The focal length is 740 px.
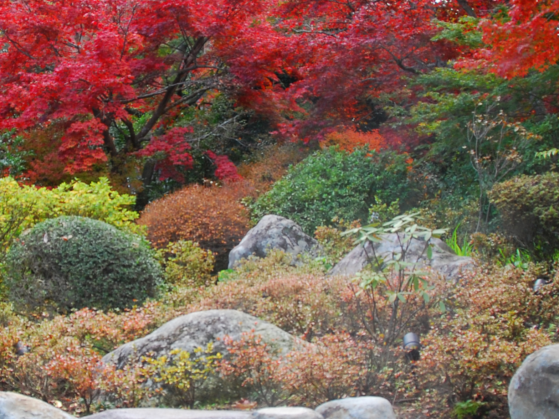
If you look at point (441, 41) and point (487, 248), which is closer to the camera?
point (487, 248)

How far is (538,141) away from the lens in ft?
33.1

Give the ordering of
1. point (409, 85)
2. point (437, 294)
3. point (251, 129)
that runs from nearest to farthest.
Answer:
1. point (437, 294)
2. point (409, 85)
3. point (251, 129)

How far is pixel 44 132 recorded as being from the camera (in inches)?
487

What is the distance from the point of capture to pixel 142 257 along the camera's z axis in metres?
8.08

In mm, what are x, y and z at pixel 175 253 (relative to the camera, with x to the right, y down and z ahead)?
(-1431, 613, 10127)

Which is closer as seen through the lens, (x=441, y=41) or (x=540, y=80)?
(x=540, y=80)

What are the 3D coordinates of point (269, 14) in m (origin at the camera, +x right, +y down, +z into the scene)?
(-0.22, -3.64, 14.10)

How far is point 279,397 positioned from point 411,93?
758cm

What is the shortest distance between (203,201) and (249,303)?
3794 millimetres

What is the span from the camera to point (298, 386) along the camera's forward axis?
5363mm

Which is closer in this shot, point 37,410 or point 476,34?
point 37,410

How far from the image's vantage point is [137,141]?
13455mm

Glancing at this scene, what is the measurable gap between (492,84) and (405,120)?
65.2 inches

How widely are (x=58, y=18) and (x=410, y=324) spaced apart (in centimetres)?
826

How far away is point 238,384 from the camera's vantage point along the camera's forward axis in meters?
5.80

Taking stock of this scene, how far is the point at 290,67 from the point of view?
1380 cm

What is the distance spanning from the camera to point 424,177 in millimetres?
11657

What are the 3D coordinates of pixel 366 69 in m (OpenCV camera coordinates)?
(1.36, -2.28, 12.61)

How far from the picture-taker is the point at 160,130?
1401 cm

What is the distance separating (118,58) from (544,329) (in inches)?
312

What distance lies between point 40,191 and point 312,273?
12.5 feet

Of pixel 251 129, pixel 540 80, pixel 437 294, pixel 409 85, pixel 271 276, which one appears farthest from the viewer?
pixel 251 129
